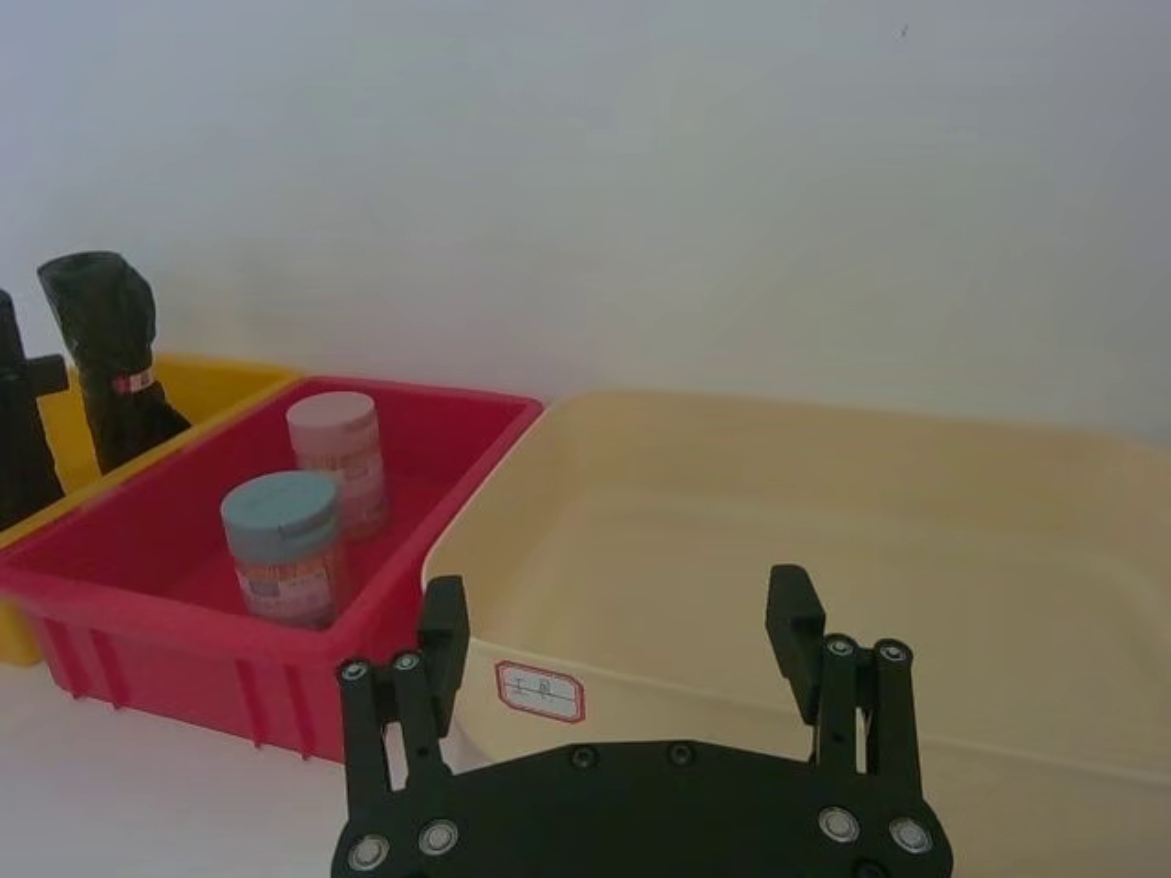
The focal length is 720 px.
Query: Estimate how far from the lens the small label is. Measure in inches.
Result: Around 9.1 in.
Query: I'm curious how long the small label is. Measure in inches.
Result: 1.2 in.
